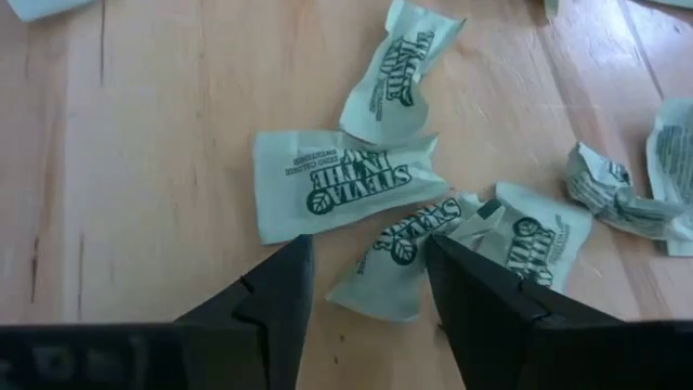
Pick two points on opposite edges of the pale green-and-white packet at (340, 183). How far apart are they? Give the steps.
Real size: about 5.9 cm
Opposite edges: (254, 188), (441, 178)
Apparent size = sqrt((441 - 254)^2 + (188 - 178)^2) = 187 px
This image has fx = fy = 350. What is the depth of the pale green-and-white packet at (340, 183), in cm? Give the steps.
Distance = focal length * real size / apparent size = 350 * 5.9 / 187 = 11.0 cm
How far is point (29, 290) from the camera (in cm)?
10.0
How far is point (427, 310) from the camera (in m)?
0.109
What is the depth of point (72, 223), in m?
0.106
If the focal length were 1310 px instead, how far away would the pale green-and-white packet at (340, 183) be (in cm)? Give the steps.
Distance = focal length * real size / apparent size = 1310 * 5.9 / 187 = 41.3 cm
